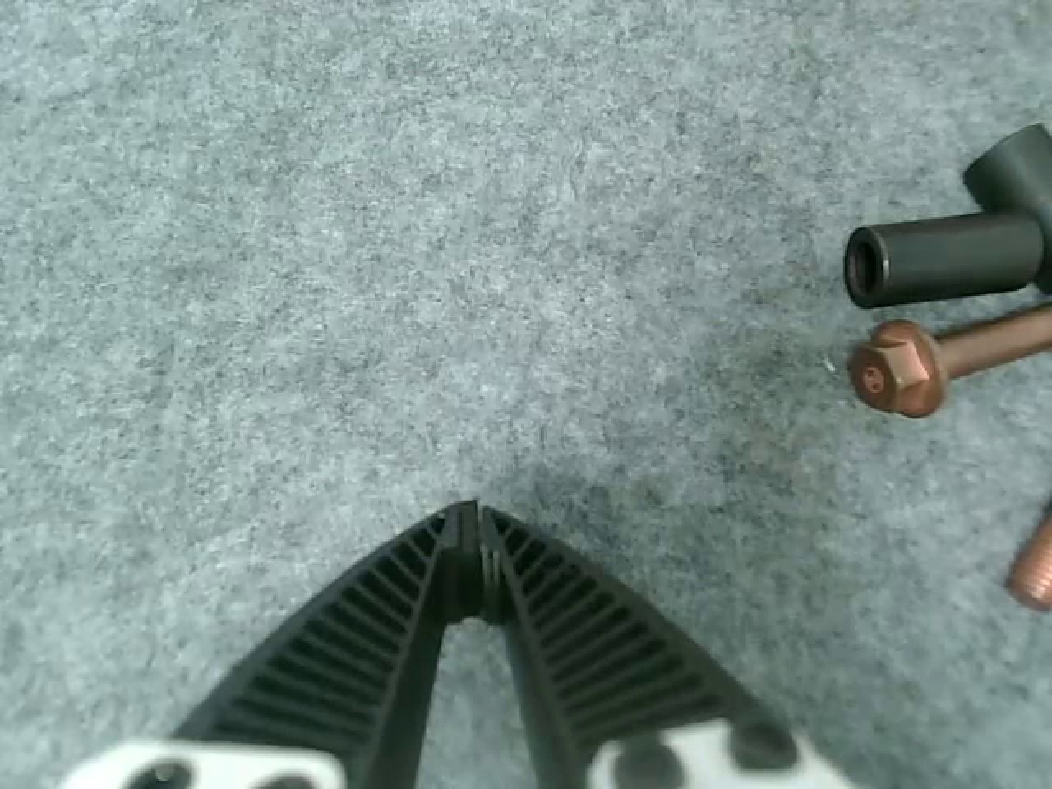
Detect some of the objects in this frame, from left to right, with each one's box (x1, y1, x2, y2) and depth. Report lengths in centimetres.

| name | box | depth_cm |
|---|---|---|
| black cylindrical tube | [845, 212, 1044, 307] | 15.5 |
| copper flange bolt | [850, 306, 1052, 418] | 14.7 |
| black cylindrical tube | [963, 125, 1052, 293] | 16.2 |
| copper flange bolt | [1008, 518, 1052, 611] | 14.8 |

